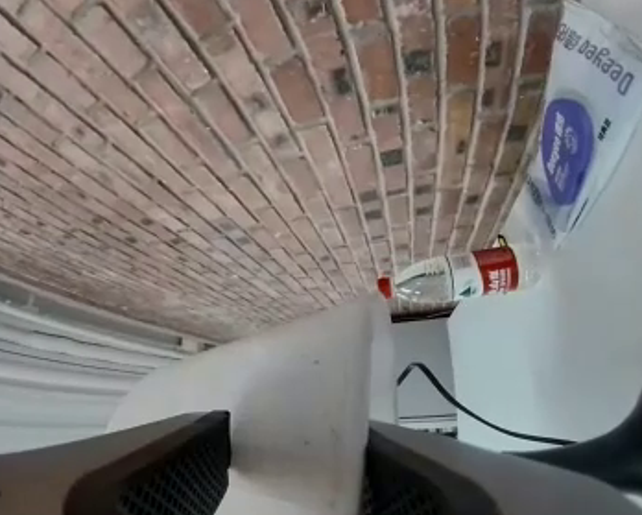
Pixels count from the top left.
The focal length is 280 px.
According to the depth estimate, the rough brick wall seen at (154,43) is 27.0 cm from the camera.
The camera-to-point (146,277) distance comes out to 92.0 cm.
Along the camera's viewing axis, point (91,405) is 131.8 cm out.
